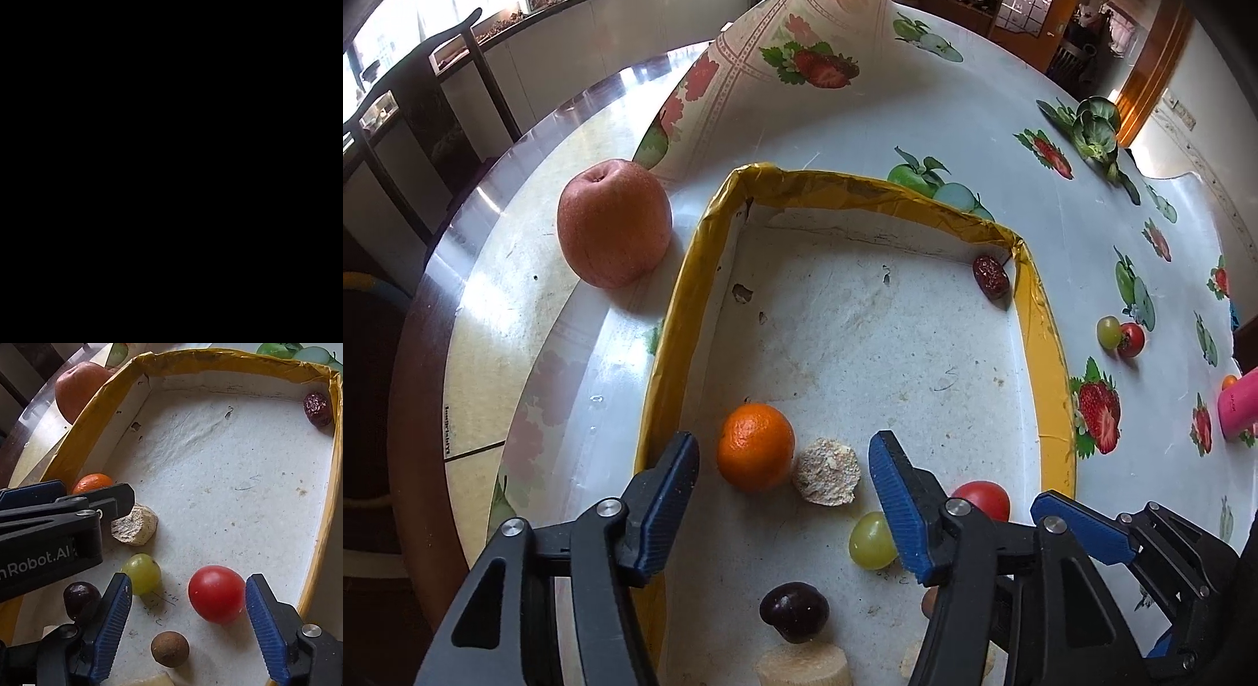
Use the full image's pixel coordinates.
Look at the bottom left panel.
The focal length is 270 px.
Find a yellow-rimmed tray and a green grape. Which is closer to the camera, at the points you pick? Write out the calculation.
Yellow-rimmed tray: pixel (338, 454), depth: about 12.4 cm
Green grape: pixel (142, 572), depth: about 15.5 cm
Comparison: 12.4 < 15.5
Answer: yellow-rimmed tray
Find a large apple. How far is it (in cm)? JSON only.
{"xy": [82, 390], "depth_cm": 23.7}
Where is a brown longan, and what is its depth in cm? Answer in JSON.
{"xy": [170, 649], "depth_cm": 12.9}
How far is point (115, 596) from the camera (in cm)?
9.6
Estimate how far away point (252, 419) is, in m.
0.200
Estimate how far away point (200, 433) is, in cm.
21.1
